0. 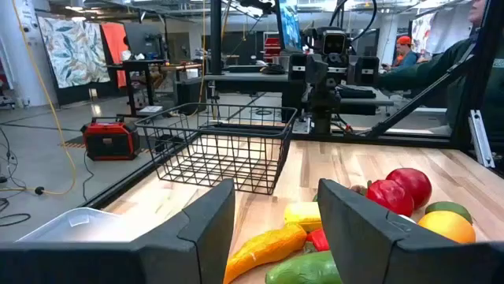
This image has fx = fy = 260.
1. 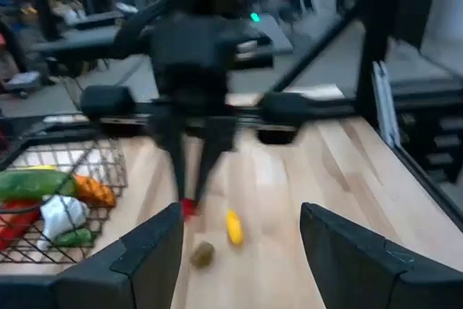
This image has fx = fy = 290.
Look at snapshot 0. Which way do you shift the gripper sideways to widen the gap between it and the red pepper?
Left
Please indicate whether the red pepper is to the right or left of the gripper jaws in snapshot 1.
Left
